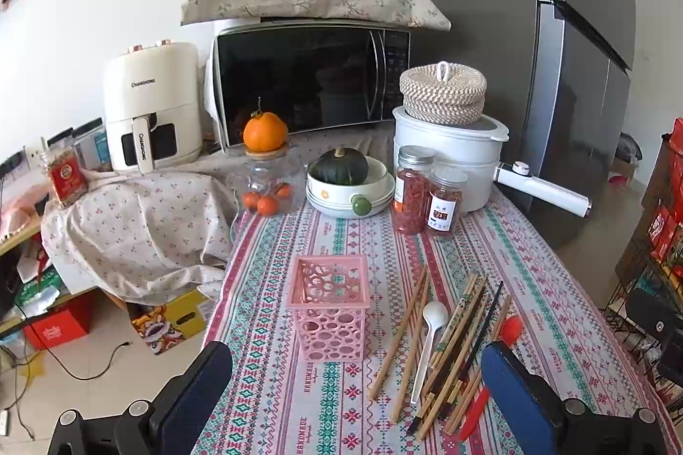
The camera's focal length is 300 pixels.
closer to viewer the microwave vs the pink perforated basket ... The pink perforated basket.
distance from the microwave at column 322, row 74 to the pink perforated basket at column 325, row 326 ... 537 millimetres.
distance the red spoon at column 511, row 330 to the orange at column 268, row 205 ... 464 millimetres.
